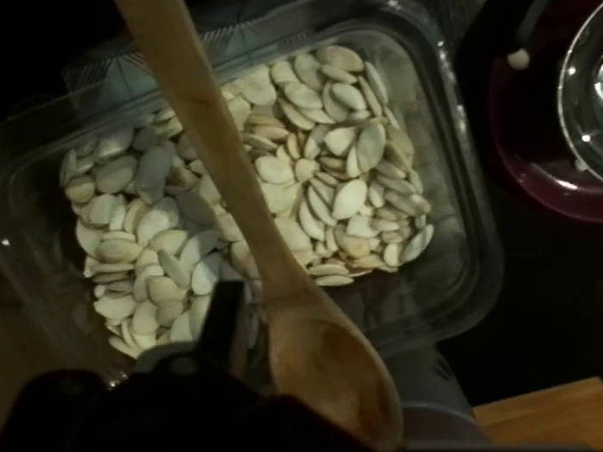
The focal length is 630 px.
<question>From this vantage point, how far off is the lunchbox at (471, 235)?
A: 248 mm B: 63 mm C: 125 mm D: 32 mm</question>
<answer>A</answer>
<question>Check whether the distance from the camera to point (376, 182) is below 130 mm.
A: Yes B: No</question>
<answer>B</answer>
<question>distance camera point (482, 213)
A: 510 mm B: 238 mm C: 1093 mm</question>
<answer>B</answer>
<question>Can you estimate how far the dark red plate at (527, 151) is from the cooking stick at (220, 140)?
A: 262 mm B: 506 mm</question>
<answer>A</answer>
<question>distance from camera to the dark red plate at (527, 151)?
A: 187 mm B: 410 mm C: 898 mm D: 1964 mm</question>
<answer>B</answer>
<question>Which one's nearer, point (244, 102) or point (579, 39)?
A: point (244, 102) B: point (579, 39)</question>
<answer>A</answer>
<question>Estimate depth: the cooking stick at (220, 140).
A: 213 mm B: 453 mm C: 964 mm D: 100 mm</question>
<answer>A</answer>
